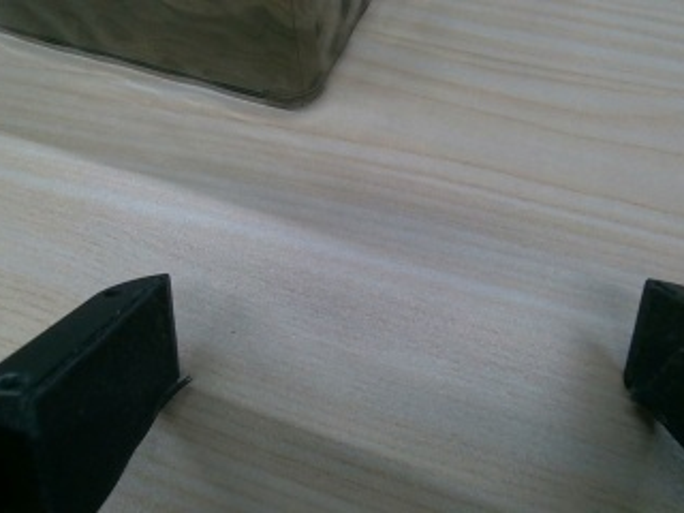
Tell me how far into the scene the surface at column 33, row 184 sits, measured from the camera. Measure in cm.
I'd estimate 13.4 cm.
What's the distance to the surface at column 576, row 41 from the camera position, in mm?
Around 151 mm.
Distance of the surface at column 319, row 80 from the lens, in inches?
I'd say 5.5 in.
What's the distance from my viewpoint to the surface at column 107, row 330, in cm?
Roughly 6.4 cm from the viewpoint.
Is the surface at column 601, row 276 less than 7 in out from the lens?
yep
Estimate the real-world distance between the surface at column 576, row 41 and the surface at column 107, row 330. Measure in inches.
It comes to 6.4 in.
